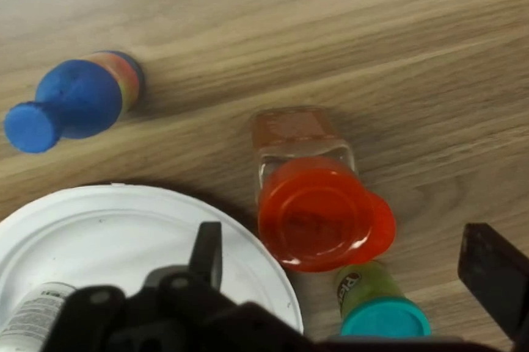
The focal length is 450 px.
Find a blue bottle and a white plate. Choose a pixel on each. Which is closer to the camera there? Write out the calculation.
Blue bottle: at (77, 97), depth ≈ 17.2 cm
White plate: at (128, 216), depth ≈ 27.4 cm
Compare the depths: 17.2 < 27.4
Answer: blue bottle
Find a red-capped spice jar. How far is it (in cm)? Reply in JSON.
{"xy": [314, 216], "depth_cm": 16.6}
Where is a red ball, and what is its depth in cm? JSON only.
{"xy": [383, 229], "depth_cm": 24.2}
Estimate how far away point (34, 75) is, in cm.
24.8
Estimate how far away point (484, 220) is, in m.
0.29
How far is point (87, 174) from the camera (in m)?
0.27
